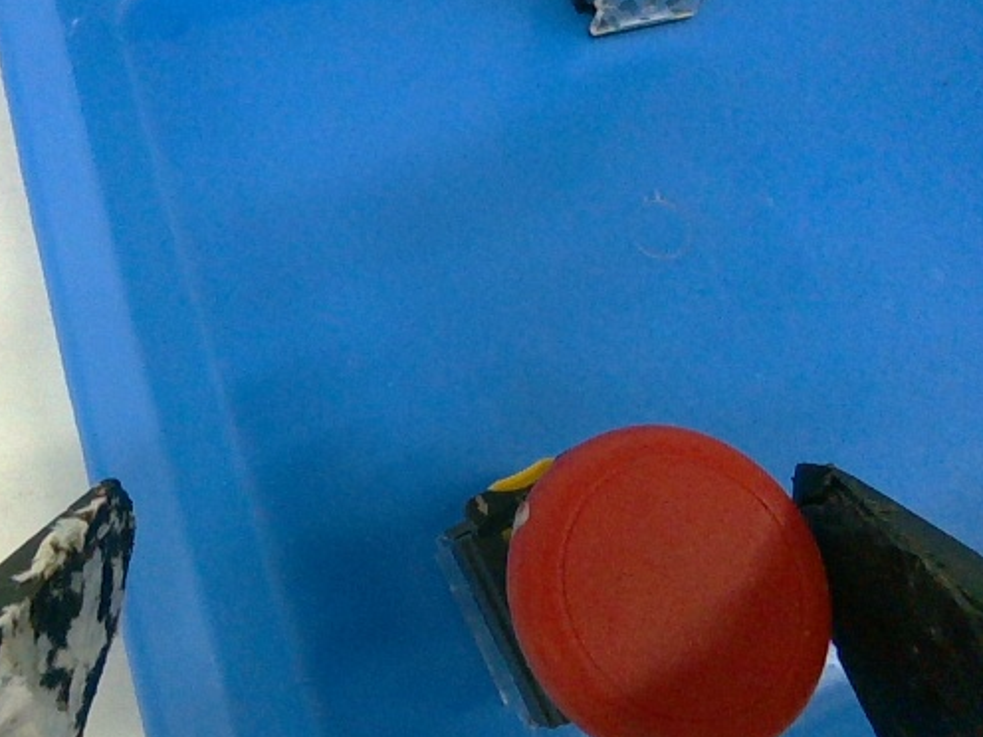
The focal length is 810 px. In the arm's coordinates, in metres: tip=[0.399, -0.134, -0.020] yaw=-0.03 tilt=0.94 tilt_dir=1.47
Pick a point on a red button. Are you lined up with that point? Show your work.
Red button: at (670, 593)
Spot straight below the gripper: (424, 569)
Offset right in the image ≈ 0.020 m
Offset up in the image ≈ -0.011 m
Image right, in the arm's axes = (cos(yaw), sin(yaw)) = (cos(-0.03), sin(-0.03)) = (1.000, -0.030)
Image up, in the arm's axes = (-sin(yaw), cos(yaw)) = (0.030, 1.000)
Move = offset right × image right + offset up × image up = 0.020 × (1.000, -0.030) + (-0.011) × (0.030, 1.000) = (0.020, -0.012) m
New position = tip + move = (0.399, -0.134) + (0.020, -0.012) = (0.419, -0.146) m
Length of the move = √(0.020² + (-0.012)²) = 0.023 m
Lined up (within 0.02 m)? 0.023 ≥ 0.02, so no
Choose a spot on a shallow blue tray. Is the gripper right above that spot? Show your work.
Shallow blue tray: at (343, 226)
Spot straight below the gripper: (424, 569)
Offset right in the image ≈ -0.016 m
Offset up in the image ≈ 0.077 m
Image right, in the arm's axes = (cos(yaw), sin(yaw)) = (cos(-0.03), sin(-0.03)) = (1.000, -0.030)
Image up, in the arm's axes = (-sin(yaw), cos(yaw)) = (0.030, 1.000)
Move = offset right × image right + offset up × image up = -0.016 × (1.000, -0.030) + 0.077 × (0.030, 1.000) = (-0.014, 0.077) m
New position = tip + move = (0.399, -0.134) + (-0.014, 0.077) = (0.385, -0.057) m
Length of the move = √((-0.014)² + 0.077²) = 0.078 m
Lined up (within 0.02 m)? 0.078 ≥ 0.02, so no
